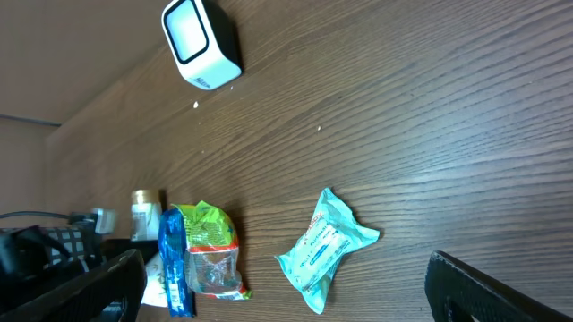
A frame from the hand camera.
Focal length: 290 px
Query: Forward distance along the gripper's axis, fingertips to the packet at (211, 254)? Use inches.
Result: Still 10 in.
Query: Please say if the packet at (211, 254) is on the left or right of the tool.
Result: Left, no doubt.
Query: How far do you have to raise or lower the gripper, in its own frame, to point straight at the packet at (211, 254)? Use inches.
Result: Shift 9 in down.
